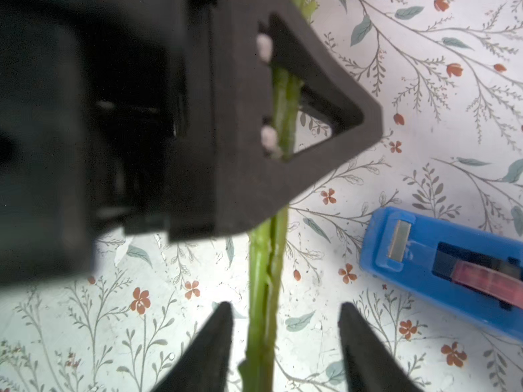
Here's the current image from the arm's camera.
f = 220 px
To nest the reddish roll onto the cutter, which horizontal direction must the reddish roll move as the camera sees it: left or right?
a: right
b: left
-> b
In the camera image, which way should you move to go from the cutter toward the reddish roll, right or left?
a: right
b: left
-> a
